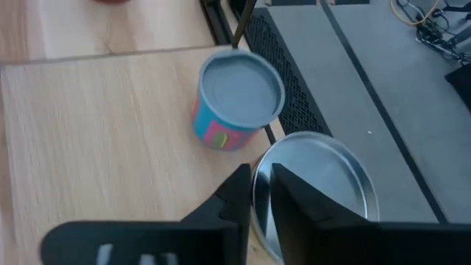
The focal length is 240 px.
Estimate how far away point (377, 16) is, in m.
1.751
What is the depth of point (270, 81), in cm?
16.5
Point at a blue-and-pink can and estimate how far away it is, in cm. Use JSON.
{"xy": [239, 104], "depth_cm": 15.7}
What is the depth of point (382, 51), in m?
1.620
